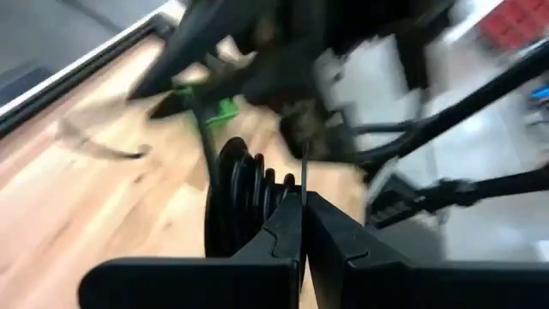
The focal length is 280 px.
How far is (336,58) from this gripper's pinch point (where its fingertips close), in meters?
0.09

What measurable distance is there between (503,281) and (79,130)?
619 millimetres

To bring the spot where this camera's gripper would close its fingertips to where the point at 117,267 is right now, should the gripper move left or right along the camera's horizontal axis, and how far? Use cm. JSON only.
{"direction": "left", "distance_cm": 3.0}

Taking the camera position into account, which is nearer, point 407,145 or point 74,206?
point 74,206

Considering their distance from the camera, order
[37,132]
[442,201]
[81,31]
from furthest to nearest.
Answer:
[81,31] > [442,201] > [37,132]

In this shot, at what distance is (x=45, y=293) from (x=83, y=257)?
5.9 centimetres

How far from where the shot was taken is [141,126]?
57.5cm

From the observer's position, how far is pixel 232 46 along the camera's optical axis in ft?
0.47

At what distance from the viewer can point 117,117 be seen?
559 millimetres

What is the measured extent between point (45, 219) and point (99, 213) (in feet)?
0.23

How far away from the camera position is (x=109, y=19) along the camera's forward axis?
1686mm

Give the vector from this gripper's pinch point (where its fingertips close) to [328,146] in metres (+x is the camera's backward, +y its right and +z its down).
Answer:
(-0.056, 0.021, -0.025)

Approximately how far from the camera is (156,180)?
533mm

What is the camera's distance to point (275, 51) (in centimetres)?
14.4

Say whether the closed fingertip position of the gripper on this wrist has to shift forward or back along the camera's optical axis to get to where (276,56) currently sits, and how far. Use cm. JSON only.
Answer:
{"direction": "forward", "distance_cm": 3.4}

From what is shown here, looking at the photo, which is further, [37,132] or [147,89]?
[37,132]

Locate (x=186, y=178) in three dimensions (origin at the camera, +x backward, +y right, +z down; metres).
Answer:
(-0.567, -0.183, 0.044)

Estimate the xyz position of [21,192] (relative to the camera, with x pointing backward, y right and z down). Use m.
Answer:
(-0.421, -0.390, 0.055)

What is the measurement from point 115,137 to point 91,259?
8.95 inches

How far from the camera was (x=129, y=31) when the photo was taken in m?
0.68

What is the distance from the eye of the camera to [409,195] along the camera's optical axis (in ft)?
2.95

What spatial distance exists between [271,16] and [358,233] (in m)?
0.11

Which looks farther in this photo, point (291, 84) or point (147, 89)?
point (291, 84)

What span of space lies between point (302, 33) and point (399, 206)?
0.92m

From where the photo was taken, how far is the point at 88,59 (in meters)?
0.58

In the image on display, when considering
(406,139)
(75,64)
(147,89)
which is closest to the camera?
(147,89)

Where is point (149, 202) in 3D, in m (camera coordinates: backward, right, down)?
(-0.507, -0.232, 0.083)
